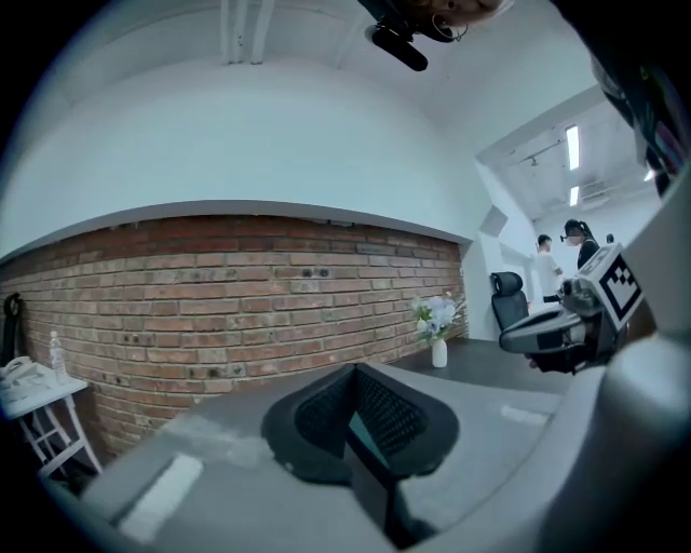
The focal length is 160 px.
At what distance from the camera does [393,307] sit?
0.769 meters

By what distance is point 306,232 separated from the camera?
2.136 feet

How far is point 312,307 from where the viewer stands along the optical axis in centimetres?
61.6

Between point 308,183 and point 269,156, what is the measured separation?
19.0cm

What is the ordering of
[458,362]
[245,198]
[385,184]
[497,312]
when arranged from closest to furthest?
[245,198] < [458,362] < [385,184] < [497,312]

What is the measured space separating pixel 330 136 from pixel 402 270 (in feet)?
2.446

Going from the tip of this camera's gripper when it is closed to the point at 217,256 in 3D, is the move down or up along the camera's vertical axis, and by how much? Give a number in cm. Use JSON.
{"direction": "up", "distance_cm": 13.3}

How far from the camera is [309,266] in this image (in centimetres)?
63.6

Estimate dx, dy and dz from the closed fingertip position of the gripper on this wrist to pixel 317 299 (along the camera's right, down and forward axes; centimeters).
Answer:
(-12.7, 3.0, 51.9)

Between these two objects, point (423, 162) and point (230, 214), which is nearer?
point (230, 214)

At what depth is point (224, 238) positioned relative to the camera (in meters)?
0.517

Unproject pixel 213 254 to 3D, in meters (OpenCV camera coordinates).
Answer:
(-0.494, -0.088, 0.494)

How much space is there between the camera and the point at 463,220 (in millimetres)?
976

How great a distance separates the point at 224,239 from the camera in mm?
516

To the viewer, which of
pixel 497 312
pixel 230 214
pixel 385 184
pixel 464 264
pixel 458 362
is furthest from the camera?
pixel 464 264

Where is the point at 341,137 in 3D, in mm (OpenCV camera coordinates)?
(-32, -671, 634)

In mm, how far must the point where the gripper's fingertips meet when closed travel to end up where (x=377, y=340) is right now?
650

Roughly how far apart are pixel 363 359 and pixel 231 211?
2.561ft

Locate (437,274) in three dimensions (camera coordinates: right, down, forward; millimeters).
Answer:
(562, -22, 951)

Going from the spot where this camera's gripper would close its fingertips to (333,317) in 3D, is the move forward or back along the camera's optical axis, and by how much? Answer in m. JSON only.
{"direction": "forward", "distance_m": 0.533}

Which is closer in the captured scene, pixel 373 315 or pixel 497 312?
pixel 373 315

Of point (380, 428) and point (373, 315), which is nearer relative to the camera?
point (380, 428)

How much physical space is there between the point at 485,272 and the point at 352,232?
986mm

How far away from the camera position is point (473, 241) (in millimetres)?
1017

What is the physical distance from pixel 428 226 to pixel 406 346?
627 millimetres

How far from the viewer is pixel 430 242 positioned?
96.9 centimetres

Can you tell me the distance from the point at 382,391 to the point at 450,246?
1.266 meters
